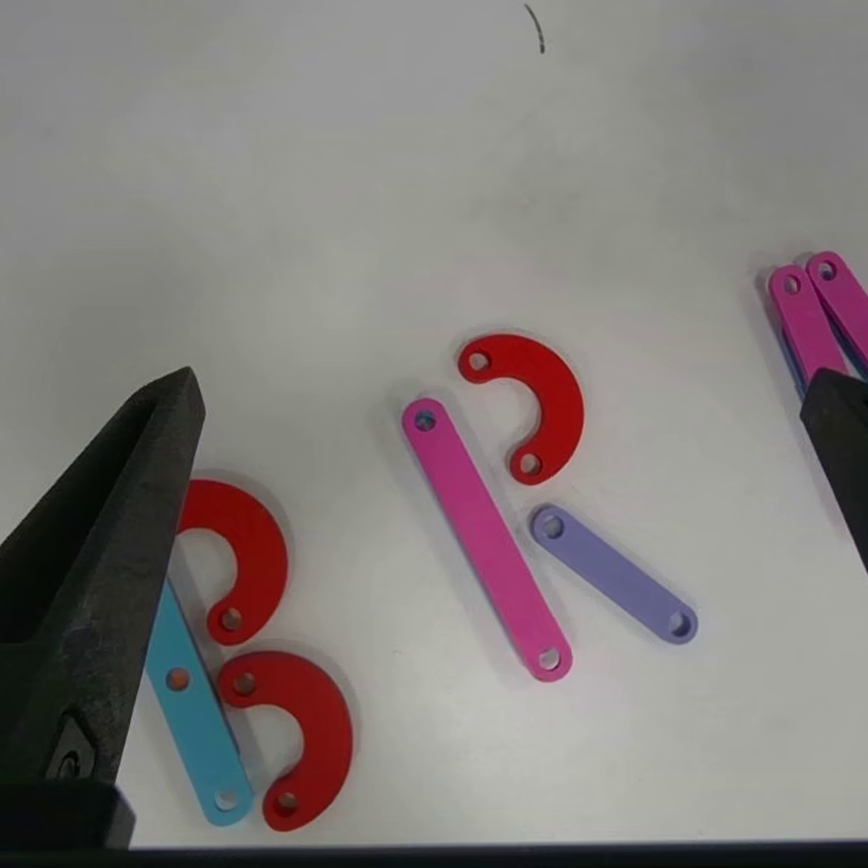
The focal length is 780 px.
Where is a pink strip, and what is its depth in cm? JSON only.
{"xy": [437, 444], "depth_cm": 33.1}
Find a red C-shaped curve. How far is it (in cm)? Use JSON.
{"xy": [496, 357], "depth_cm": 34.9}
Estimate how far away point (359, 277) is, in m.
0.349
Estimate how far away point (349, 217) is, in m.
0.352
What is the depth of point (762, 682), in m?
0.348
